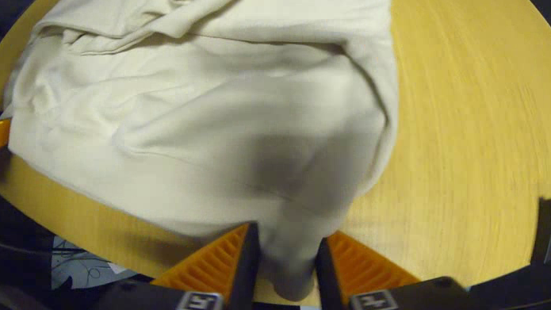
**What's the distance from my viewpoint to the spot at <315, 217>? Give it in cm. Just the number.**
13.8

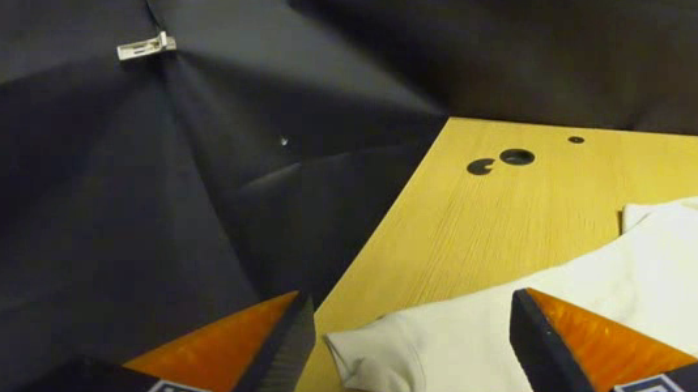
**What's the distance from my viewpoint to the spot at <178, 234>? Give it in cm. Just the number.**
60.6

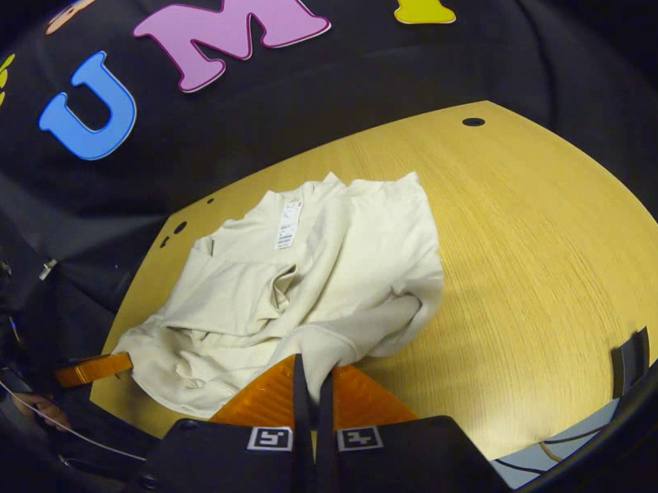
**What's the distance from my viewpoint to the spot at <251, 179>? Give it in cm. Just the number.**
66.6

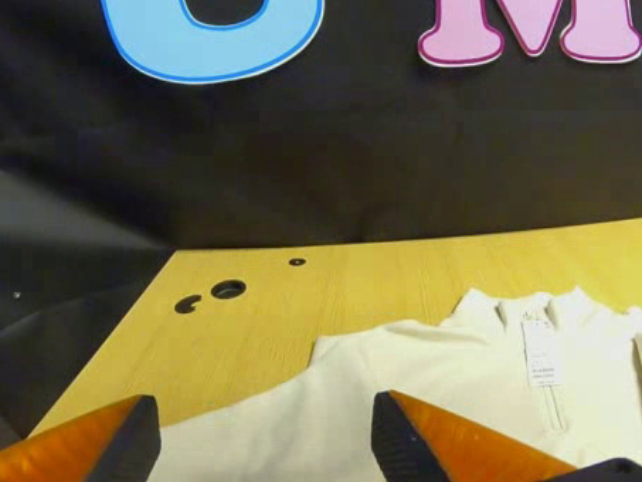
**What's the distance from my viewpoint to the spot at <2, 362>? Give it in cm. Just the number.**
61.8

